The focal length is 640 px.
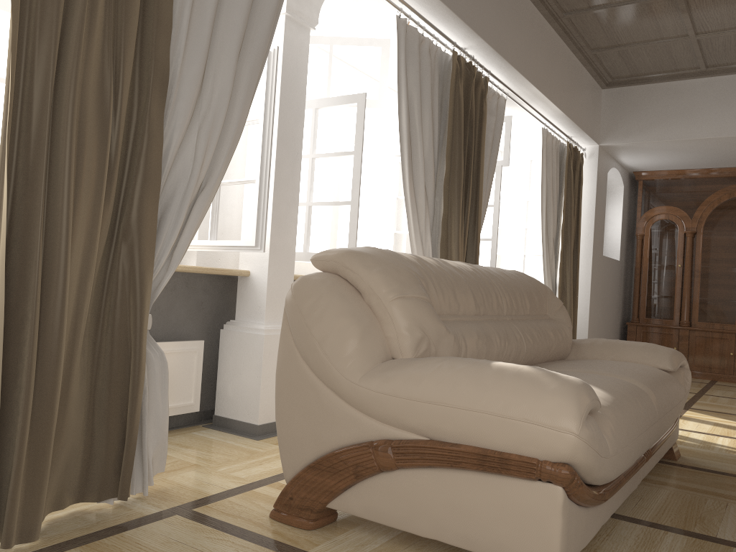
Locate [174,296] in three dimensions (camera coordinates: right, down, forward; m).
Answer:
(-0.95, 0.10, 3.12)

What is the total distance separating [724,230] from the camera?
22.7ft

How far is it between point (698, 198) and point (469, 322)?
581 cm

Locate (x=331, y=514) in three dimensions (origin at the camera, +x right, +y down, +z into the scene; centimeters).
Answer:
(-11, 75, 201)

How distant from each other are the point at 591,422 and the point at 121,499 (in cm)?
141

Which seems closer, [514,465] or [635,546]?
[514,465]

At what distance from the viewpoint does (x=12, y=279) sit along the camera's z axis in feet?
5.62

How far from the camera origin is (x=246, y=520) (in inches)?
78.8

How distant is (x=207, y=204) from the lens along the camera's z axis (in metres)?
2.32

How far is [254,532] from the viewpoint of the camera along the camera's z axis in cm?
191

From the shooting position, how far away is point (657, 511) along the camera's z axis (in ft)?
7.70

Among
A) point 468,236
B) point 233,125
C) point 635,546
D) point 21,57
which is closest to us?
point 21,57

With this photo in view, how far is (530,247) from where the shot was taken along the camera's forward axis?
659 centimetres

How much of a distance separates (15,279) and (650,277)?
22.9 feet

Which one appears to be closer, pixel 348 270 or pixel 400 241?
pixel 348 270

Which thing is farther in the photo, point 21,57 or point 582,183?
point 582,183

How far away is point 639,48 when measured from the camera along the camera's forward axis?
5340 mm

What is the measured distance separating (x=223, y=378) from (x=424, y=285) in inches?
57.1

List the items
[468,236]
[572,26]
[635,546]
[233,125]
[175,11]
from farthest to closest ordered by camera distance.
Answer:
[572,26], [468,236], [233,125], [175,11], [635,546]

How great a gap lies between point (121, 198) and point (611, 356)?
2.39 meters

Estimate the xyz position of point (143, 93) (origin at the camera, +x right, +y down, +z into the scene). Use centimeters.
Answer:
(-73, -59, 206)

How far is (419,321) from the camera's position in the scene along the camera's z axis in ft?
6.59

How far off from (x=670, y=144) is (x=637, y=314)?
2.16 metres
